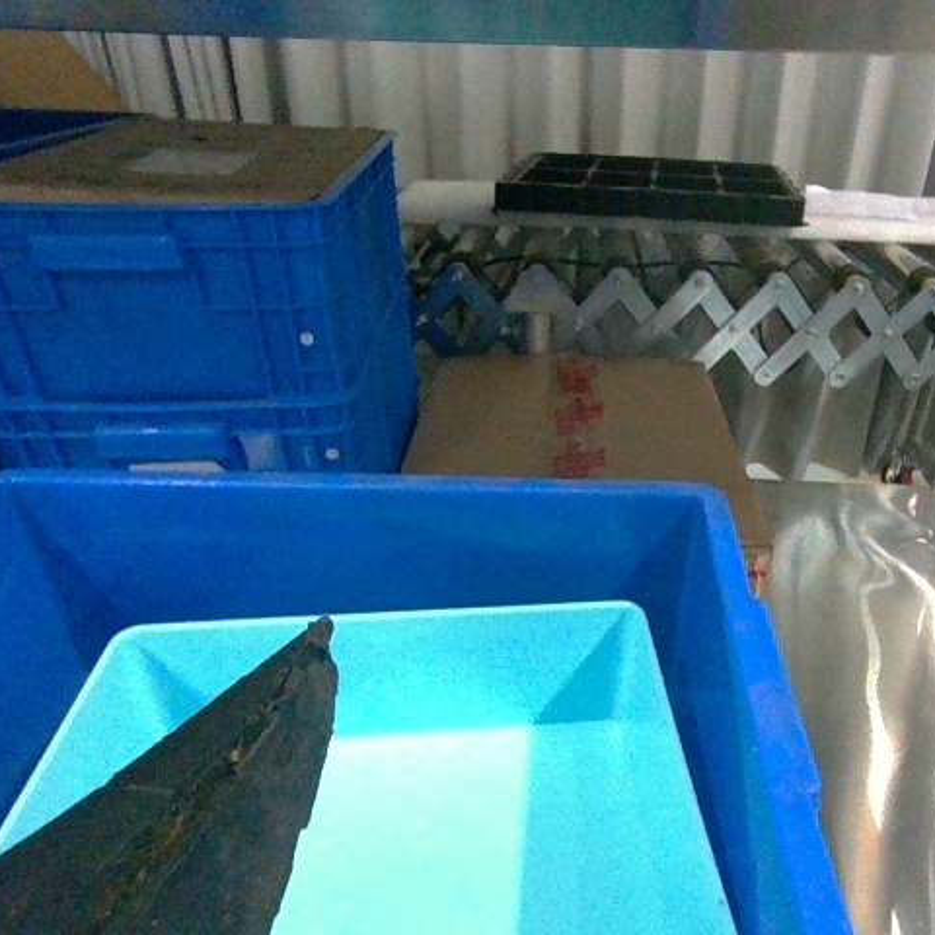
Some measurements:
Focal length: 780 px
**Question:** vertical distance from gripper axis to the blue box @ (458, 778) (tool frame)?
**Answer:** In the wrist view, the vertical jog that puts the tool tip in line with the blue box @ (458, 778) is 0.341 m down.

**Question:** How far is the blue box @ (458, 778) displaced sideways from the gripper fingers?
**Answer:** Measured left/right from the fingertips, the blue box @ (458, 778) sits 0.093 m to the left.

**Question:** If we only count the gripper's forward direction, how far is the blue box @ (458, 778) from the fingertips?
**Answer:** The blue box @ (458, 778) lies ahead of the gripper tips, along the gripper axis, by 0.257 m.

